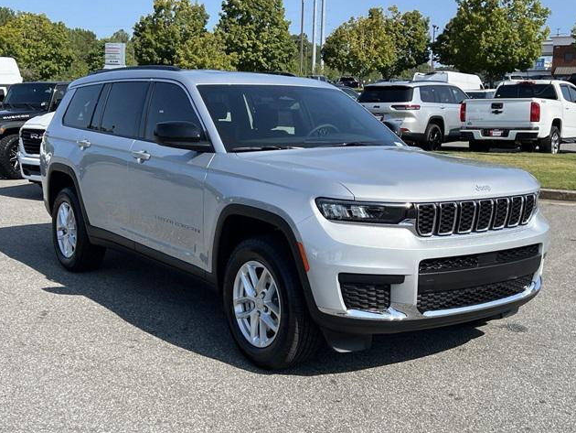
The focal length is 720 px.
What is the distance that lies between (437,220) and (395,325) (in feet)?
2.00

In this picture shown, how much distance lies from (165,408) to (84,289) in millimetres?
2632

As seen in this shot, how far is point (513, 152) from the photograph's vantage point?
18311 millimetres

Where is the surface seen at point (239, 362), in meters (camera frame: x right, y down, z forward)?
(-0.30, 0.90, 4.42)

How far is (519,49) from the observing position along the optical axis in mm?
50336

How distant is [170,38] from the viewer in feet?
207

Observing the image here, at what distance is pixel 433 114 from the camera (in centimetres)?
1840

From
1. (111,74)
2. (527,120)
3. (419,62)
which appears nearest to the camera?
(111,74)

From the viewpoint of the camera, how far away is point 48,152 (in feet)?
23.0

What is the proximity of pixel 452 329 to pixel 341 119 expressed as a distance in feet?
5.77

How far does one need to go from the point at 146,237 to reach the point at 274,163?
149 cm

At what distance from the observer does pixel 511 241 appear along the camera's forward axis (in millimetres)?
4184

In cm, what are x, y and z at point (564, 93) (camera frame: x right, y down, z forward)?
(725, -321, 1889)

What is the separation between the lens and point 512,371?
4.32 metres

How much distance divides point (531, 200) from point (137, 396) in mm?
2632

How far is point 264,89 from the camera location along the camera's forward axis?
5370 millimetres

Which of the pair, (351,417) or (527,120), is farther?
(527,120)

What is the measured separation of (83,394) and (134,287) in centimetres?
232

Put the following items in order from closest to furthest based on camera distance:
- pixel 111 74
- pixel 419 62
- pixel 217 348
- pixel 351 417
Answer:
pixel 351 417 < pixel 217 348 < pixel 111 74 < pixel 419 62

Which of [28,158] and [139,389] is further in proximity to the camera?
[28,158]

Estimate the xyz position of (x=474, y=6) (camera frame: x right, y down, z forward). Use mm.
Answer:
(13353, -15026, 51709)

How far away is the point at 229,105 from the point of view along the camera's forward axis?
16.6 feet
